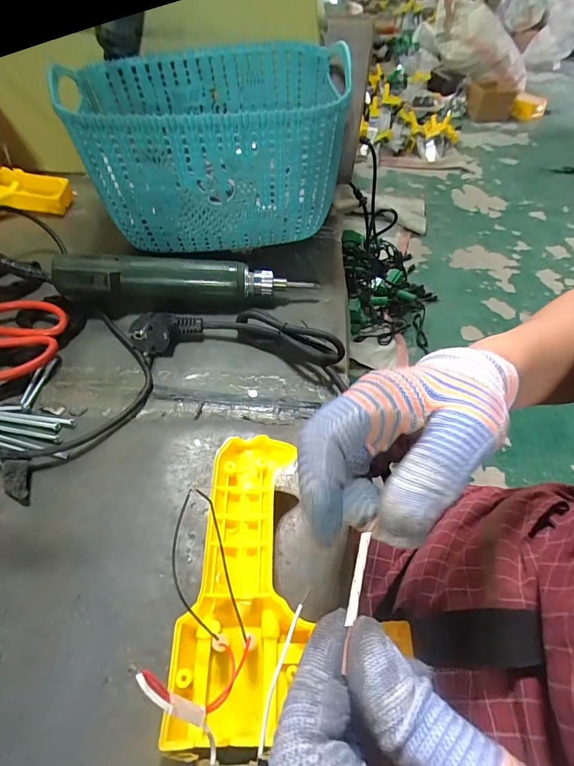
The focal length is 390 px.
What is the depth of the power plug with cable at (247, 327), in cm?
35.3
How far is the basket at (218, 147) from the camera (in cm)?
45.6
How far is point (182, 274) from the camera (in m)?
0.373
